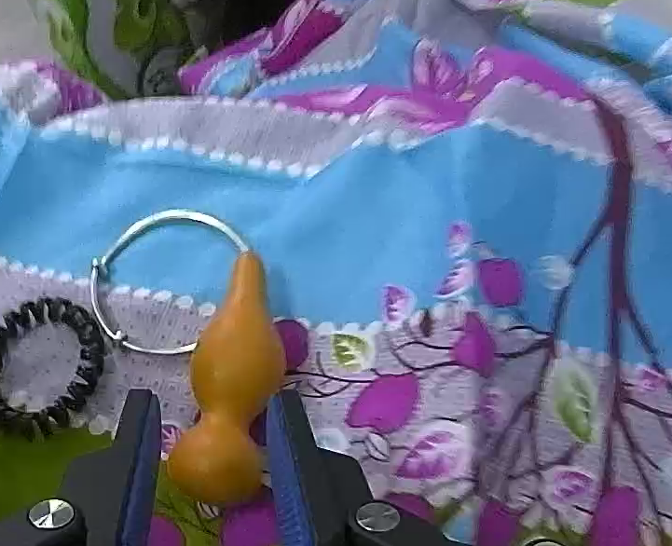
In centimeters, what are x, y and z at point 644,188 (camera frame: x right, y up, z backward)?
(12.5, 3.2, -20.4)

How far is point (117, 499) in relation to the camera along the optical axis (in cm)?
7.9

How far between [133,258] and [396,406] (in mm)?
118

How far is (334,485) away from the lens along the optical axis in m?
0.089

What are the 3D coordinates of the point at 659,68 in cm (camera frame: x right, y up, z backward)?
(15.9, 9.2, -22.9)

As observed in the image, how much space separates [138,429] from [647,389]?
16.9 centimetres

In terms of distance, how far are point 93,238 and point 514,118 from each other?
17.5 cm

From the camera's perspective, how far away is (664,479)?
0.162 m

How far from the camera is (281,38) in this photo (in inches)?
18.90

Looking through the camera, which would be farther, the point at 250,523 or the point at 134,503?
the point at 250,523

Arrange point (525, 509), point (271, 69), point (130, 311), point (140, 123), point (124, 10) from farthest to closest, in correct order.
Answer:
point (124, 10) > point (271, 69) > point (140, 123) > point (130, 311) > point (525, 509)

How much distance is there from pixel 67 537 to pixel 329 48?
39.5cm

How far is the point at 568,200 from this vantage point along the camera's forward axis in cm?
19.8

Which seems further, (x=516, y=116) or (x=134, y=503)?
(x=516, y=116)

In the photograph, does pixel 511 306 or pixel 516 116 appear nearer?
pixel 511 306

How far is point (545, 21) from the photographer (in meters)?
0.288

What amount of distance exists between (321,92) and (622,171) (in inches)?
5.84

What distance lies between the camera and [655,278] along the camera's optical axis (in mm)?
196

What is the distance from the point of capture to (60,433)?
17.0 cm

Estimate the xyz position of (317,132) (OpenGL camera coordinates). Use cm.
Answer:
(-0.7, 6.2, -25.0)

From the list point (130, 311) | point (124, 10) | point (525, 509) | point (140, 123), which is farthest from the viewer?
point (124, 10)

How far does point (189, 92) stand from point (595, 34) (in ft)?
1.327

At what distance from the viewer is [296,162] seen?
24.2 cm
